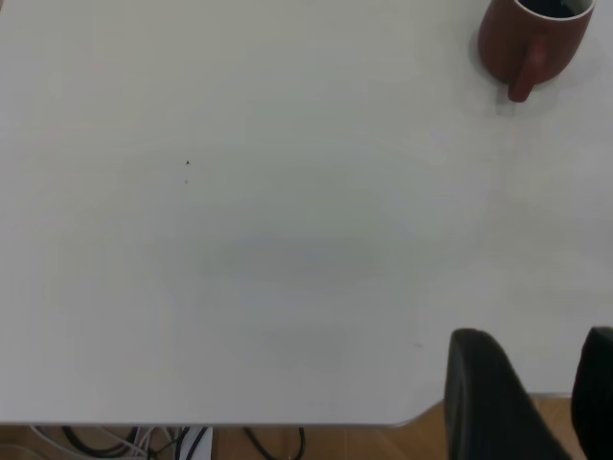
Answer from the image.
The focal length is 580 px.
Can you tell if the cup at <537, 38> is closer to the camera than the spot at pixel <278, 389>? No.
